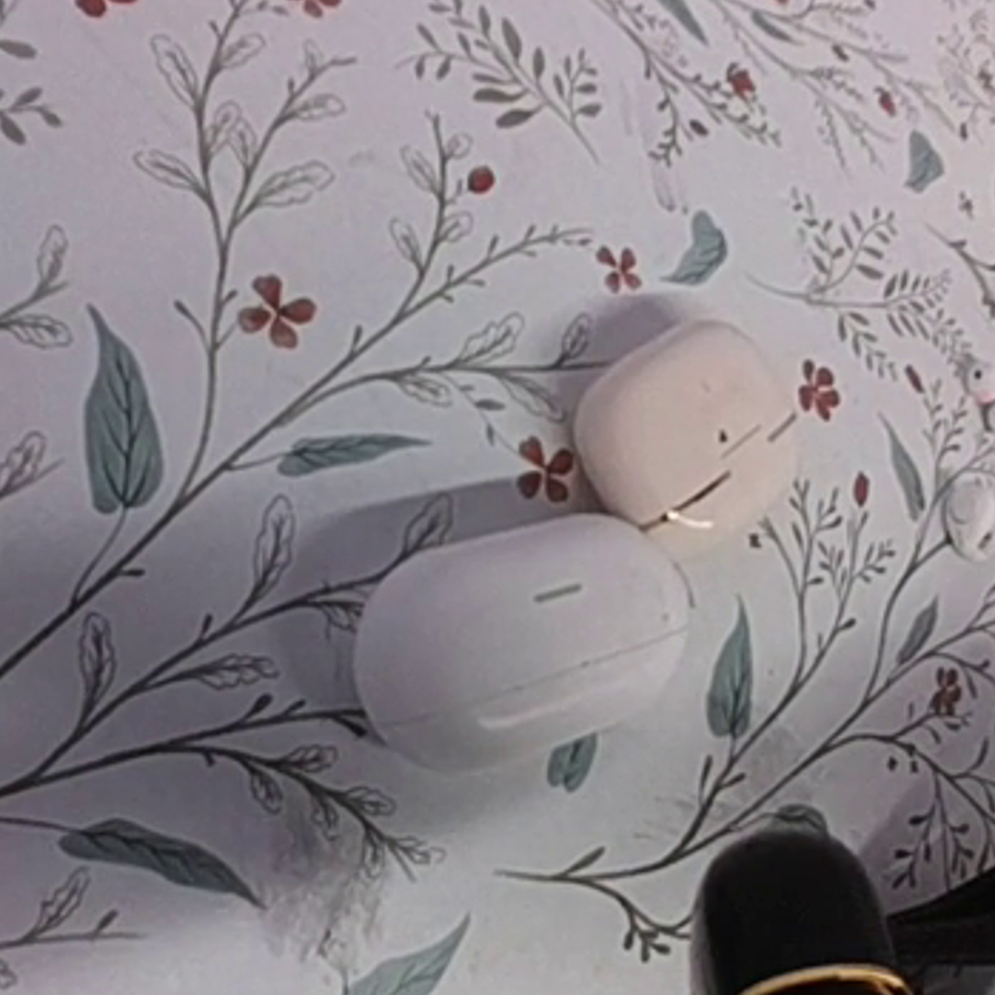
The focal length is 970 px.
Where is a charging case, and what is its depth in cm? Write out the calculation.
Pixel: (508, 645)
Opposite edges: (497, 533), (548, 747)
Apparent span = √((548 - 497)² + (747 - 533)²) = 220 px
True span ≈ 3.8 cm
Distance = focal length · true span / apparent span = 970 · 3.8 / 220 = 16.8 cm
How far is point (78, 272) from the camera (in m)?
0.144
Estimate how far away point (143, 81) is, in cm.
15.2
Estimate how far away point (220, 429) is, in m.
0.157
